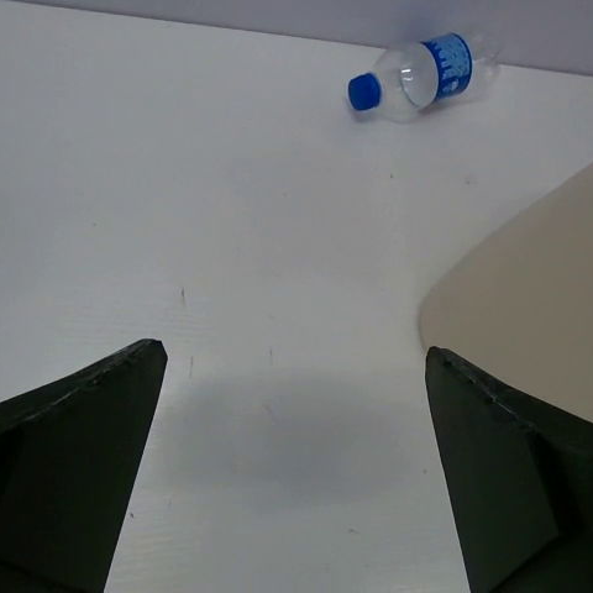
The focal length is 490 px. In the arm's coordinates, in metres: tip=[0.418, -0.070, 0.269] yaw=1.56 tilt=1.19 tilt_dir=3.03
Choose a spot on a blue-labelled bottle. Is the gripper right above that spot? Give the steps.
Blue-labelled bottle: pixel (423, 77)
Spot straight below the gripper: (229, 410)
Offset right in the image ≈ 0.154 m
Offset up in the image ≈ 0.299 m
Image right, in the arm's axes = (cos(yaw), sin(yaw)) = (cos(1.56), sin(1.56)) = (0.011, 1.000)
Image up, in the arm's axes = (-sin(yaw), cos(yaw)) = (-1.000, 0.011)
Move = offset right · image right + offset up · image up = 0.154 · (0.011, 1.000) + 0.299 · (-1.000, 0.011) = (-0.297, 0.157) m
Target = tip + move = (0.418, -0.070) + (-0.297, 0.157) = (0.121, 0.087) m
Length of the move = √((-0.297)² + 0.157²) = 0.336 m
Lined up (within 0.02 m)? 0.336 ≥ 0.02, so no
